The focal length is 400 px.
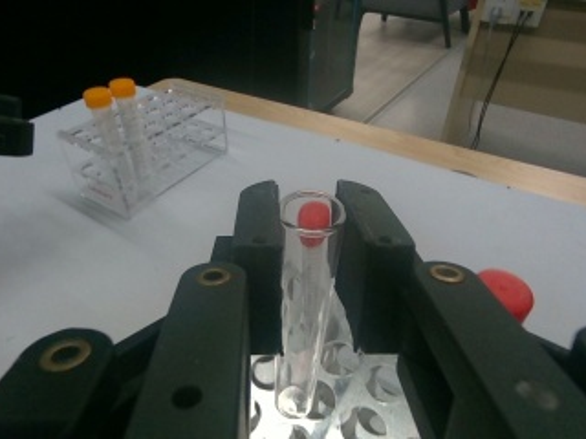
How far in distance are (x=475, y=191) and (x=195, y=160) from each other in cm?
30.9

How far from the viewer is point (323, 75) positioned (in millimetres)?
1854

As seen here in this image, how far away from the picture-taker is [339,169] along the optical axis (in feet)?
1.497

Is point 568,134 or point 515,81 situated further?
point 568,134

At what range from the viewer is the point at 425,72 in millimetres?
2758

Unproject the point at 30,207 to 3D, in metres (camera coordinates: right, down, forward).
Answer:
(-0.269, -0.012, 0.395)

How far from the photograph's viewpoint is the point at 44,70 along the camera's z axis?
1054mm

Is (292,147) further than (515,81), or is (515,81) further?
(515,81)

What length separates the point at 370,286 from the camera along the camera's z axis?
8.1 centimetres

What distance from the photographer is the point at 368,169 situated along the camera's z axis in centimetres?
45.7

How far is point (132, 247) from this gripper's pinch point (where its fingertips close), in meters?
0.282

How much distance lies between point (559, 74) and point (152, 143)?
4.630 feet

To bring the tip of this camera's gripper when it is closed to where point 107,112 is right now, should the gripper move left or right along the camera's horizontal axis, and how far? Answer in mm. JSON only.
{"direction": "left", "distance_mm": 160}

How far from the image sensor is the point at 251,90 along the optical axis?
1.543 m

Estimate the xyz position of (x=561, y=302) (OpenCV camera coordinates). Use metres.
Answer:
(0.206, 0.064, 0.311)

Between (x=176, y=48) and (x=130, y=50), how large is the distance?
23.3 cm

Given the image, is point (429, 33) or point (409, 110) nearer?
point (409, 110)

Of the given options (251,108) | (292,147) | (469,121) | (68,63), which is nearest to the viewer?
(292,147)

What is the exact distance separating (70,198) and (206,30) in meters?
1.239

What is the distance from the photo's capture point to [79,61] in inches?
44.80

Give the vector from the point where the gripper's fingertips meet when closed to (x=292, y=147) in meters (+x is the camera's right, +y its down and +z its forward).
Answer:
(-0.006, -0.096, 0.383)

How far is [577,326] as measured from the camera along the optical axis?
0.295 meters

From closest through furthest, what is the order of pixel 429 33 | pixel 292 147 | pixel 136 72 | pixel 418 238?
pixel 418 238
pixel 292 147
pixel 136 72
pixel 429 33

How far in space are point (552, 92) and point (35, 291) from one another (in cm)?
155.2

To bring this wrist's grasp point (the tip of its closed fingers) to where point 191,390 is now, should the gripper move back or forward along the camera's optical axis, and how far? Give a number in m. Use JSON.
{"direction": "back", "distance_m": 0.065}

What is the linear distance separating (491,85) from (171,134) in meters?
1.342

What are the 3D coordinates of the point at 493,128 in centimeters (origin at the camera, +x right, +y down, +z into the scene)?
(101.6, -46.0, 205.1)
